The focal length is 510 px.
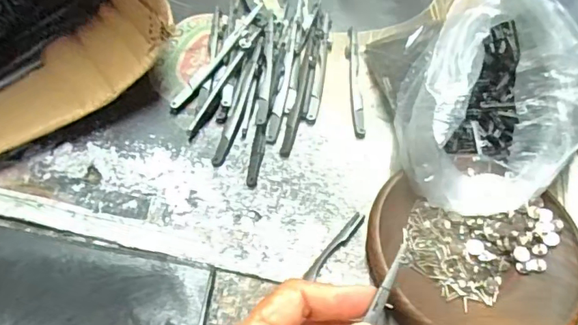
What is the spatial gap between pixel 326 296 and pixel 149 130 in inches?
6.64

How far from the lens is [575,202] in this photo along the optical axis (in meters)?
0.311

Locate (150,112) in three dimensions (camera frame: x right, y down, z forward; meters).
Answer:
(-0.091, -0.032, 0.333)

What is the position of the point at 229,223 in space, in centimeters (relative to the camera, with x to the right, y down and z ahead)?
(-3.4, 3.5, 29.2)

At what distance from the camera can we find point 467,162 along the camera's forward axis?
304 millimetres

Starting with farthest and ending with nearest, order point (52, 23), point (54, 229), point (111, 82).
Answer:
point (52, 23) → point (111, 82) → point (54, 229)

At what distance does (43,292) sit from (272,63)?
0.195m

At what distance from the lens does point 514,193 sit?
28.3 centimetres

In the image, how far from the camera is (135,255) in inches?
10.56

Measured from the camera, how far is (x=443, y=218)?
0.933ft

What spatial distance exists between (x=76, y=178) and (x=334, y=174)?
15.4 cm

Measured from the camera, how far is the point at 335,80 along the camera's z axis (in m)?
0.352

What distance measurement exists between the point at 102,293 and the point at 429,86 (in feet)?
0.650

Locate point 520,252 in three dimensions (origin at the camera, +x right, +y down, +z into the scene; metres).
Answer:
(0.127, 0.049, 0.278)

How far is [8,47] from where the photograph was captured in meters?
0.331

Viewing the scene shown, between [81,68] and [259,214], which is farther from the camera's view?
[81,68]

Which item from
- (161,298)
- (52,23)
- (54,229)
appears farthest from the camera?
(52,23)

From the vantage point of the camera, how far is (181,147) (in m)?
0.319

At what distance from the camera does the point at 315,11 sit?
0.384 meters

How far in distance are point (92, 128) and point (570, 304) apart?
29.0 cm

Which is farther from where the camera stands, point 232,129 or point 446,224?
point 232,129

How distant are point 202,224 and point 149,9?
13.1 cm

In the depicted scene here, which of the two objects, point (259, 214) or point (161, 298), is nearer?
point (161, 298)
